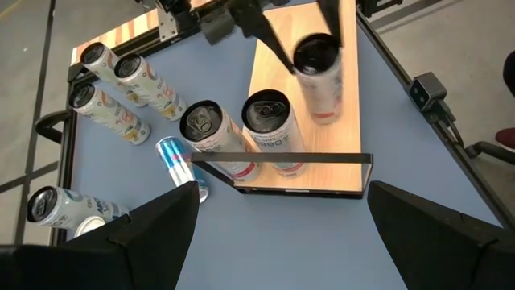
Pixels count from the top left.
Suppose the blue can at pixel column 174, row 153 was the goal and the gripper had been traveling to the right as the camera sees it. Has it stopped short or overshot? Overshot
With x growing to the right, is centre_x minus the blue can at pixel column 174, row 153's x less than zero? No
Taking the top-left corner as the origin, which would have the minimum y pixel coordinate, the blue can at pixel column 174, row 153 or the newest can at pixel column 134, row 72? The newest can
